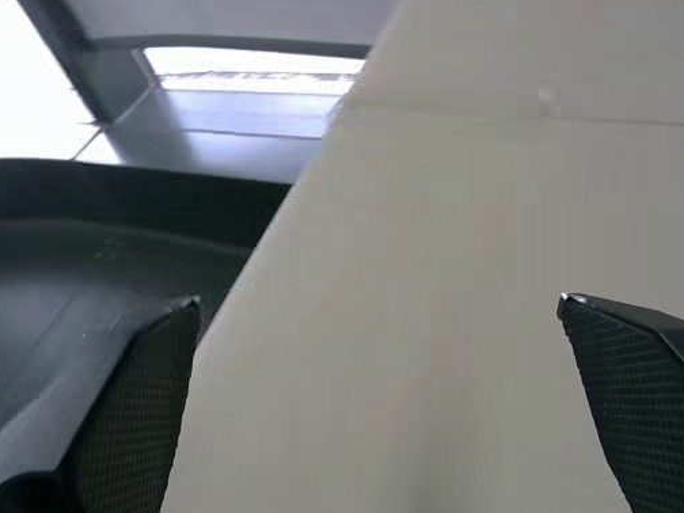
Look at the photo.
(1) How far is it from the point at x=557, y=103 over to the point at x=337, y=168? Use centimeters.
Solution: 13 centimeters
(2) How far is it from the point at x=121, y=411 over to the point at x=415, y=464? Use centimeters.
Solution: 12 centimeters
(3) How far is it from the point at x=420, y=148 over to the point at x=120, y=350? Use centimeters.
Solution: 25 centimeters
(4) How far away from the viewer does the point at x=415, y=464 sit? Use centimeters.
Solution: 17 centimeters
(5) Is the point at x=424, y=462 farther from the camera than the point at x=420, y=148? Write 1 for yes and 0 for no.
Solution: 0
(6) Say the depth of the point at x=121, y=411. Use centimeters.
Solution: 7 centimeters
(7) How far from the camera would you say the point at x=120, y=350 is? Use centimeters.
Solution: 7 centimeters
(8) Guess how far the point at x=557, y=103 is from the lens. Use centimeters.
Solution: 29 centimeters
